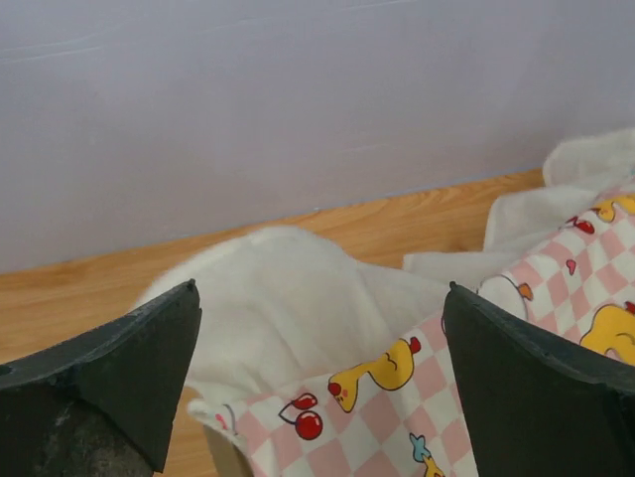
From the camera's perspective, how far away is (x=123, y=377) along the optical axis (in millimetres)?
90

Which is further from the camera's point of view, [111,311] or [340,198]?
[340,198]

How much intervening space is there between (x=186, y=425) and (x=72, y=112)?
0.282m

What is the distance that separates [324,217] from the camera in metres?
0.510

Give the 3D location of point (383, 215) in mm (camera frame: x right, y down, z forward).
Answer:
(78, -27, 508)

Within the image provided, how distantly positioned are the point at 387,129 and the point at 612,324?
0.894 feet

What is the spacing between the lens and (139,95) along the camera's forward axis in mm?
348

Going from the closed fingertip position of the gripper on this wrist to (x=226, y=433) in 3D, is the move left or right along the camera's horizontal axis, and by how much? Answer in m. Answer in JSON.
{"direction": "left", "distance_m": 0.049}

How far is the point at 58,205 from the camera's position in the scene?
42.0 centimetres

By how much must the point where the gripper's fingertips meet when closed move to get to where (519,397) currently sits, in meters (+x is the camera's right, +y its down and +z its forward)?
(0.042, 0.015, -0.059)

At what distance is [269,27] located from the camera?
327 millimetres

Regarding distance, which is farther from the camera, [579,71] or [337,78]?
[579,71]

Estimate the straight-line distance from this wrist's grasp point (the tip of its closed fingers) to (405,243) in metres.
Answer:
0.348

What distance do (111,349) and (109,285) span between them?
0.422m

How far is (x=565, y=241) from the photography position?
245mm

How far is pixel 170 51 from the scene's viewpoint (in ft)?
1.066

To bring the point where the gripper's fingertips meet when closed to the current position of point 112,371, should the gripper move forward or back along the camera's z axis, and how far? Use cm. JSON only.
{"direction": "back", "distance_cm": 6.4}

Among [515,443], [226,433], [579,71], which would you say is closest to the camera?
[515,443]

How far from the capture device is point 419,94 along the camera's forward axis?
40.9 centimetres

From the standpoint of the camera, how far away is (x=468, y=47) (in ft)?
1.243

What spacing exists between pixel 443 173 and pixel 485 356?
429 mm

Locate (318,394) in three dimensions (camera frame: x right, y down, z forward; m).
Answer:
(0.001, 0.079, 0.218)

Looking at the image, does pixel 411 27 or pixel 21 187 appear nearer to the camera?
pixel 411 27

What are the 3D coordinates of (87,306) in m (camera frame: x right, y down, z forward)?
(-0.242, 0.072, 0.454)

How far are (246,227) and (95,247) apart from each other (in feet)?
0.549

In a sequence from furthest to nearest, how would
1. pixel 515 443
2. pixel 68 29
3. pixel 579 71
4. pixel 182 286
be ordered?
1. pixel 579 71
2. pixel 68 29
3. pixel 182 286
4. pixel 515 443

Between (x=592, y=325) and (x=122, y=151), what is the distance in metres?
0.385
